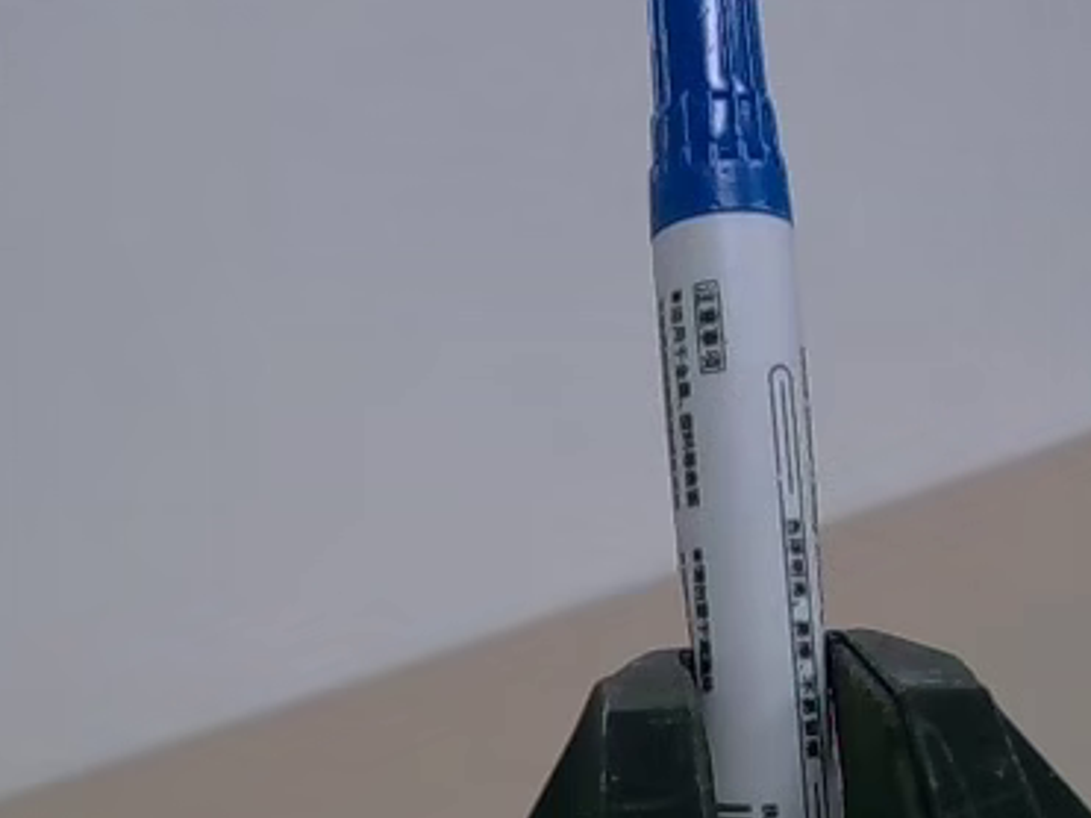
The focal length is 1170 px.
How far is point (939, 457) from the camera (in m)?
0.789
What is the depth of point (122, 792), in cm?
49.5
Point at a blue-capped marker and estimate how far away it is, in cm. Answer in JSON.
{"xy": [721, 186], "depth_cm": 9.9}
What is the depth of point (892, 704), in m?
0.083
